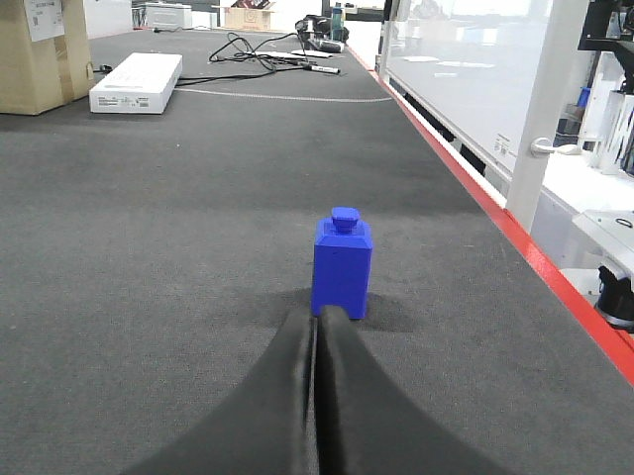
what is distance of the surface at x=344, y=147 to the camera
=> Approx. 891 mm
Along the viewing direction, how far away is the surface at x=264, y=363?
=> Approx. 94 mm
Check which of the surface at x=418, y=131 and the surface at x=409, y=177 is farther from the camera.
=> The surface at x=418, y=131
Could you estimate how far the surface at x=425, y=377 is from the camera?
=> Approx. 363 mm
How far off is the surface at x=287, y=397 from the surface at x=225, y=366?
=> Approx. 296 mm
is the camera less than 100 mm away from the surface at x=287, y=397
=> Yes
Tell me the distance between the camera and the surface at x=225, y=366.
=> Approx. 359 mm
How far does the surface at x=418, y=131 sit from the surface at x=344, y=147?
=> Approx. 226 mm
